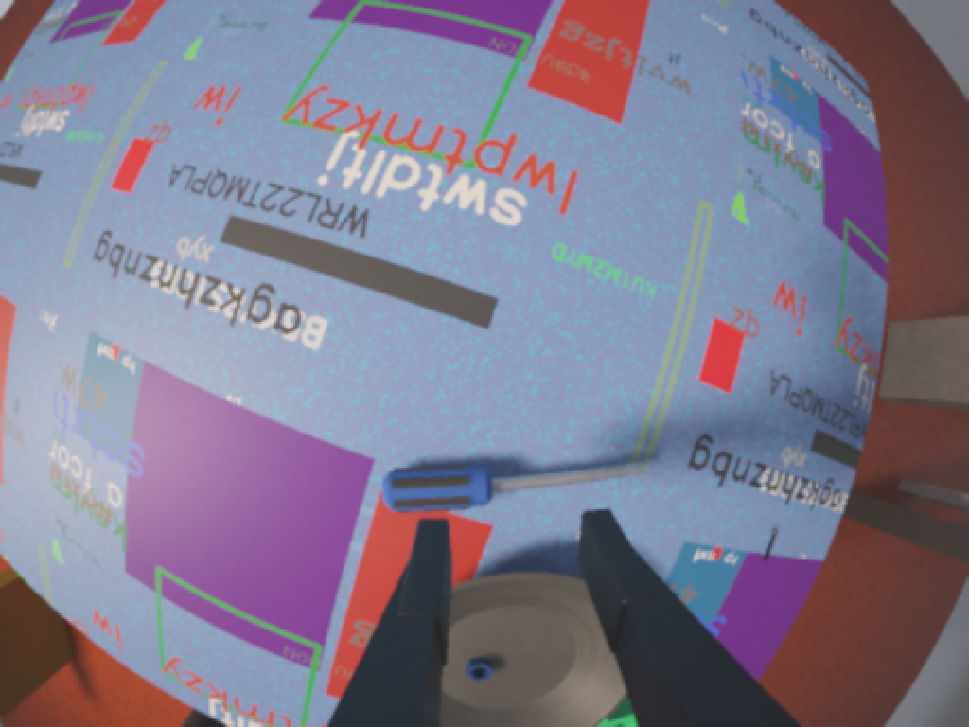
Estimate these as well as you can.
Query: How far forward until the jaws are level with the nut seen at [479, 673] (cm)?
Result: It's 4.1 cm.
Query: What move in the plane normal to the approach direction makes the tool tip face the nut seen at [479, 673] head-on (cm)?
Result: You'd go 1.1 cm left and 12.4 cm down.
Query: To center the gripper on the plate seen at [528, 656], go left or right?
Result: The answer is right.
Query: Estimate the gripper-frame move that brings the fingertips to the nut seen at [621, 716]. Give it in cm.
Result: That's 7.6 cm right, 17.4 cm down and 2.8 cm forward.
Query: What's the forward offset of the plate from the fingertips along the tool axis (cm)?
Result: Approx. 4.7 cm.
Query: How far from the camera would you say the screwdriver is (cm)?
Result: 16.4 cm or so.
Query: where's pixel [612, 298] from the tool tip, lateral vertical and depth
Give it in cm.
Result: 5.4 cm right, 6.9 cm up and 8.8 cm forward in the gripper frame.
